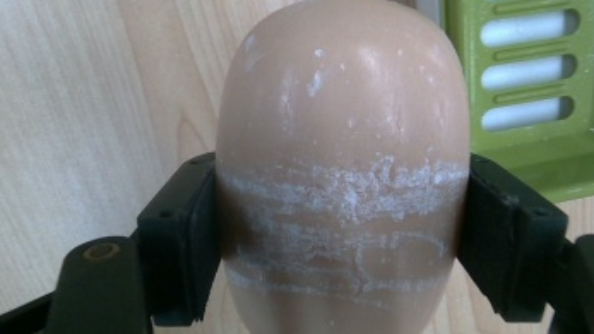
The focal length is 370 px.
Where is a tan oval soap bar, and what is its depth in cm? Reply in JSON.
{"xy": [343, 136], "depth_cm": 6.1}
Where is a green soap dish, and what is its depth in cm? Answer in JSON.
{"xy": [560, 26], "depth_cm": 14.5}
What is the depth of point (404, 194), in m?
0.064
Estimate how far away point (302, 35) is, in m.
0.062
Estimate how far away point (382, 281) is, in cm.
6.9
